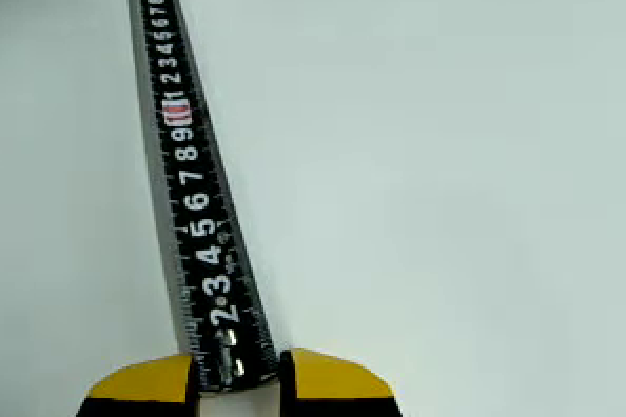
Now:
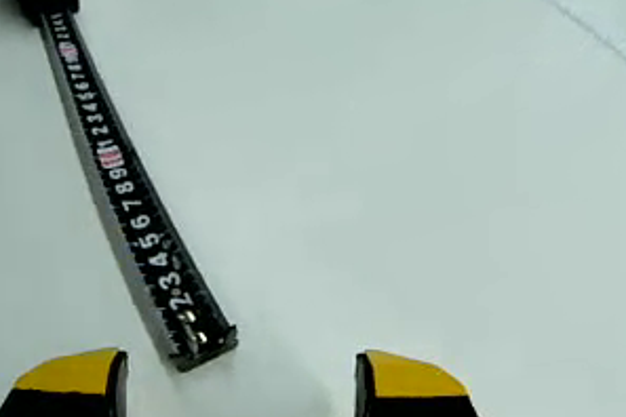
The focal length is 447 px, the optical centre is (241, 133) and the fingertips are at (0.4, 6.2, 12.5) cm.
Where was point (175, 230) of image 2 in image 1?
[237, 220]
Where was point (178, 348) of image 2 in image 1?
[206, 375]
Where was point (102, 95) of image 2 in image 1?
[181, 37]
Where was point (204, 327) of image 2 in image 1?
[245, 355]
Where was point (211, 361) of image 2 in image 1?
[243, 393]
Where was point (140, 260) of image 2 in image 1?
[185, 251]
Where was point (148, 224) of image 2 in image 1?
[205, 206]
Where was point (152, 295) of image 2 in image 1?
[191, 300]
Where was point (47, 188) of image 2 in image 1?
[97, 138]
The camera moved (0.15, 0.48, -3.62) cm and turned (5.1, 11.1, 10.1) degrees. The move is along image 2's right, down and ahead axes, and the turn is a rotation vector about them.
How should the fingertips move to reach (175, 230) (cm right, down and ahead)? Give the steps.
In image 1: (237, 220)
Lens distortion: small
Corrected for the turn = (237, 220) rotated by (-5.1, -11.1, -10.1) degrees = (168, 271)
Shift in y = 271 - 230 = 41 px
Pixels from centre = 271 - 133 = 138 px
Depth = (focal length * move down - pixels from centre * move ahead) / shift = (447 * 0.48 - 138 * (-3.62)) / 41 = (214.56 - (-499.56)) / 41 = 714.12 / 41 = 17.4 cm
Right of the camera = (x - centre x) * depth / focal length = (175 - 241) * 17.4 / 447 = -2.6 cm
Down from the camera = (y - centre y) * depth / focal length = (230 - 133) * 17.4 / 447 = 3.8 cm
From the fingertips = (right, down, depth) - fingertips = (-2.6, 3.8, 17.4) - (0.4, 6.2, 12.5) = (-3.0, -2.4, 4.9) cm
Is that point where the fingertips would close? no
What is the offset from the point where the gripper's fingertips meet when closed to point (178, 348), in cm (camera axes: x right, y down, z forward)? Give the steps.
In image 1: (206, 375)
Lens distortion: large, but it has little effect on this depth
Corrected for the turn = (206, 375) rotated by (-5.1, -11.1, -10.1) degrees = (163, 447)
Shift in y = 447 - 348 = 99 px
Pixels from centre = 447 - 133 = 314 px
Depth = (focal length * move down - pixels from centre * move ahead) / shift = (447 * 0.48 - 314 * (-3.62)) / 99 = (214.56 - (-1136.68)) / 99 = 1351.24 / 99 = 13.6 cm
Right of the camera ~ -2.1 cm
Down from the camera ~ 7.1 cm
From the fingertips = (right, down, depth) - fingertips = (-2.1, 7.1, 13.6) - (0.4, 6.2, 12.5) = (-2.5, 0.9, 1.1) cm
Is that point where the fingertips would close? maybe
